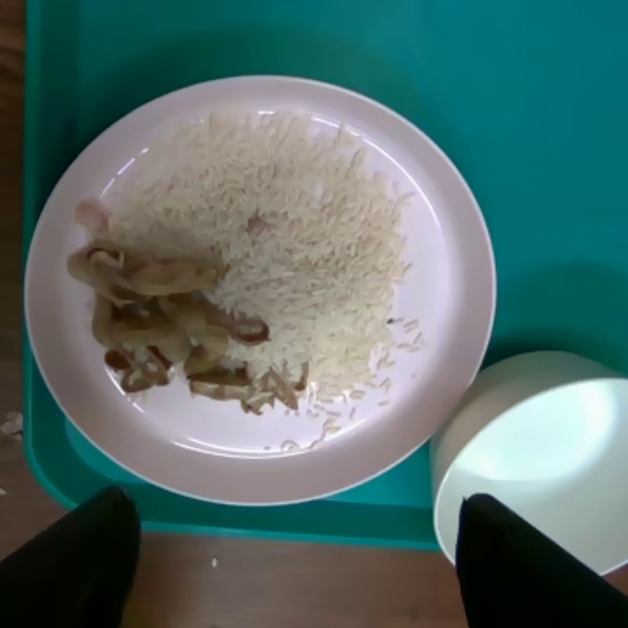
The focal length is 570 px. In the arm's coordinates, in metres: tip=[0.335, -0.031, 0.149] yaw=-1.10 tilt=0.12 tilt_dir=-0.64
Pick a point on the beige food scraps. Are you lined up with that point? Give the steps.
Beige food scraps: at (168, 323)
Spot straight below the gripper: (261, 266)
Error right in the image: about -0.037 m
Error up in the image: about -0.020 m
Image right, in the arm's axes = (cos(yaw), sin(yaw)) = (cos(-1.10), sin(-1.10)) = (0.454, -0.891)
Image up, in the arm's axes = (-sin(yaw), cos(yaw)) = (0.891, 0.454)
Move = error right * image right + error up * image up = -0.037 * (0.454, -0.891) + (-0.020) * (0.891, 0.454) = (-0.035, 0.024) m
New position = tip + move = (0.335, -0.031) + (-0.035, 0.024) = (0.300, -0.007) m
Distance to move = sqrt((-0.035)^2 + 0.024^2) = 0.042 m
Lined up (within 0.02 m)? 0.042 >= 0.02, so no
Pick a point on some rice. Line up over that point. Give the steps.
Rice: at (262, 236)
Spot straight below the gripper: (261, 266)
Error right in the image: about 0.000 m
Error up in the image: about 0.011 m
Image right, in the arm's axes = (cos(yaw), sin(yaw)) = (cos(-1.10), sin(-1.10)) = (0.454, -0.891)
Image up, in the arm's axes = (-sin(yaw), cos(yaw)) = (0.891, 0.454)
Move = error right * image right + error up * image up = 0.000 * (0.454, -0.891) + 0.011 * (0.891, 0.454) = (0.010, 0.005) m
New position = tip + move = (0.335, -0.031) + (0.010, 0.005) = (0.345, -0.026) m
Distance to move = sqrt(0.010^2 + 0.005^2) = 0.011 m
Lined up before the move (within 0.02 m)? 0.011 < 0.02, so yes
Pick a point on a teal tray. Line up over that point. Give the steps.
Teal tray: at (578, 142)
Spot straight below the gripper: (261, 266)
Error right in the image: about 0.129 m
Error up in the image: about 0.044 m
Image right, in the arm's axes = (cos(yaw), sin(yaw)) = (cos(-1.10), sin(-1.10)) = (0.454, -0.891)
Image up, in the arm's axes = (-sin(yaw), cos(yaw)) = (0.891, 0.454)
Move = error right * image right + error up * image up = 0.129 * (0.454, -0.891) + 0.044 * (0.891, 0.454) = (0.098, -0.095) m
New position = tip + move = (0.335, -0.031) + (0.098, -0.095) = (0.433, -0.126) m
Distance to move = sqrt(0.098^2 + (-0.095)^2) = 0.136 m
Lined up before the move (within 0.02 m)? 0.136 >= 0.02, so no
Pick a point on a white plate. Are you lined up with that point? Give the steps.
White plate: at (456, 299)
Spot straight below the gripper: (261, 266)
Error right in the image: about 0.082 m
Error up in the image: about -0.018 m
Image right, in the arm's axes = (cos(yaw), sin(yaw)) = (cos(-1.10), sin(-1.10)) = (0.454, -0.891)
Image up, in the arm's axes = (-sin(yaw), cos(yaw)) = (0.891, 0.454)
Move = error right * image right + error up * image up = 0.082 * (0.454, -0.891) + (-0.018) * (0.891, 0.454) = (0.021, -0.081) m
New position = tip + move = (0.335, -0.031) + (0.021, -0.081) = (0.356, -0.112) m
Distance to move = sqrt(0.021^2 + (-0.081)^2) = 0.084 m
Lined up (within 0.02 m)? 0.084 >= 0.02, so no
